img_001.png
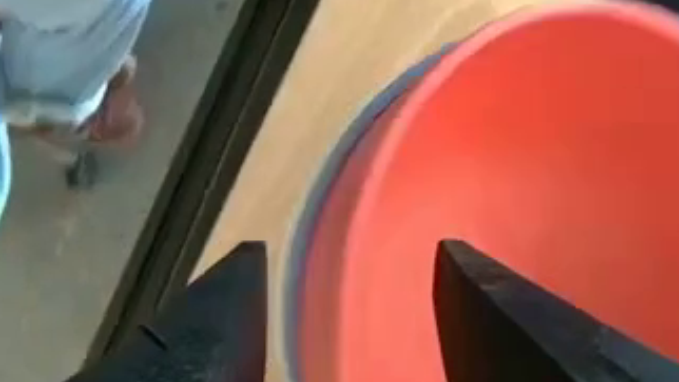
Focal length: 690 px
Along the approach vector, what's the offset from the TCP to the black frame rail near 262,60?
21.6 centimeters
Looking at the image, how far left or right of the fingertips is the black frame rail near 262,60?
2.9 centimeters to the left
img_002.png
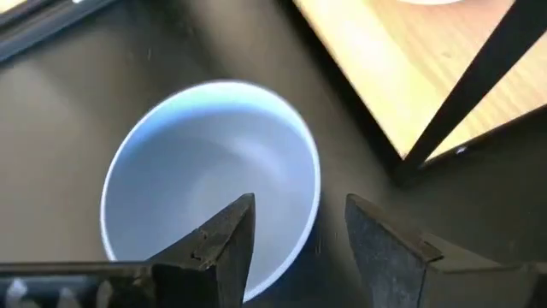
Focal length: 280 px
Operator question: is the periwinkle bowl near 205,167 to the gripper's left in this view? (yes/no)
yes
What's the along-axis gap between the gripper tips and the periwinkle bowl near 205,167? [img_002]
13.3 centimeters
